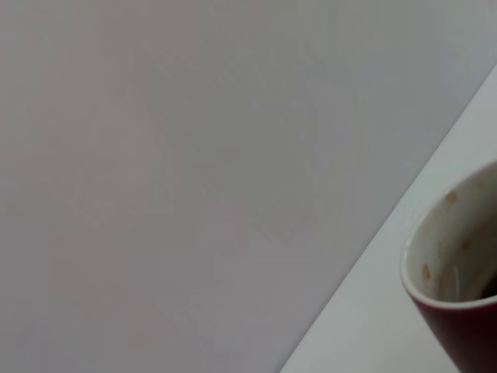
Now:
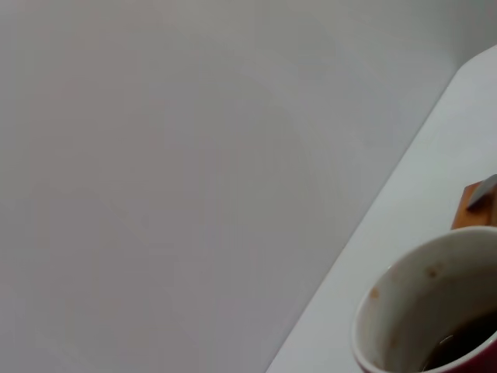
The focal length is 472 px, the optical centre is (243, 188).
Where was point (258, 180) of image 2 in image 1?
[376, 39]
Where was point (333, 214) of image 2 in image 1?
[452, 78]
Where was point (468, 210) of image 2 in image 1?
out of view
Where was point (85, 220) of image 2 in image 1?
[216, 74]
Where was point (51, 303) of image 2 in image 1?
[192, 149]
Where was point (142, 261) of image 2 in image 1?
[267, 116]
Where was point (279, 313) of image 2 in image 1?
[395, 174]
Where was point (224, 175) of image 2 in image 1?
[342, 33]
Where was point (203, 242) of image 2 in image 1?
[322, 101]
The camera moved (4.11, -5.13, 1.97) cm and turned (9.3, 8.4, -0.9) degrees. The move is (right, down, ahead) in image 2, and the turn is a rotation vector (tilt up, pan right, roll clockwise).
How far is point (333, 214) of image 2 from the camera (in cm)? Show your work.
Match in image 1: (452, 78)
Lens distortion: small
With the camera's turn undone = (452, 78) rotated by (-9.3, -8.4, 0.9) degrees = (371, 163)
Disparity in y = 163 − 214 = -51 px
Pixels from centre = 163 − 188 = -25 px
Depth = (focal length × move down − pixels from centre × move ahead) / disparity = (472 × (-5.13) − (-25) × 1.97) / (-51) = (-2421.36 − (-49.25)) / (-51) = -2372.11 / (-51) = 46.5 cm
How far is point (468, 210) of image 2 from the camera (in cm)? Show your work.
Match in image 1: out of view, so can't triangulate
Estimated depth ≈ 36.4 cm
